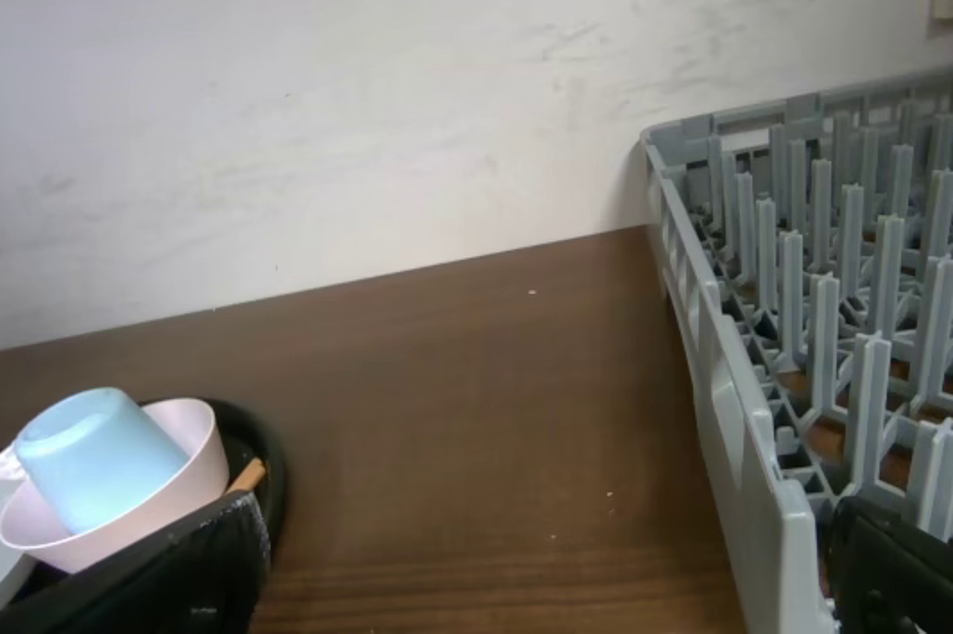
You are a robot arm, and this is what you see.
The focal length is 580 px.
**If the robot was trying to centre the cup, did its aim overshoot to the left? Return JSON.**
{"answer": "no"}

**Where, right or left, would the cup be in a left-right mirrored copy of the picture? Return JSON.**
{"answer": "right"}

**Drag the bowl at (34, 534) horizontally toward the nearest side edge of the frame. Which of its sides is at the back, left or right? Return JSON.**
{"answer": "right"}

